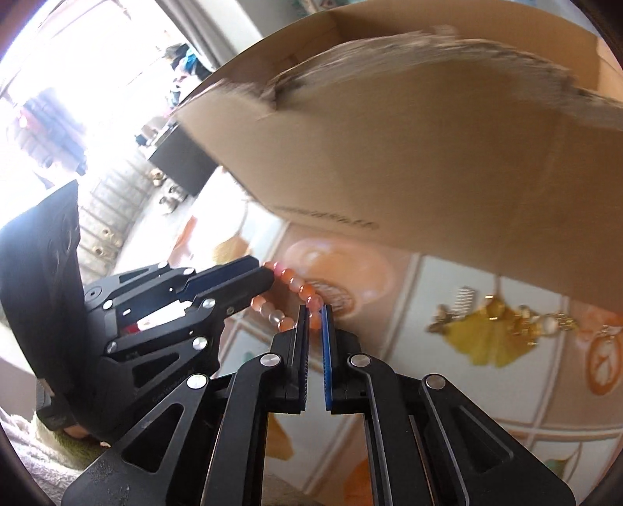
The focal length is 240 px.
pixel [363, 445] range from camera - 9 cm
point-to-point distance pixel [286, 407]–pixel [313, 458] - 7 cm
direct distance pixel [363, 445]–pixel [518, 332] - 10 cm
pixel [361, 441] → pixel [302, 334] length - 7 cm
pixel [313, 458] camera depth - 10 cm
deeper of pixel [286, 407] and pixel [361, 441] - pixel [361, 441]
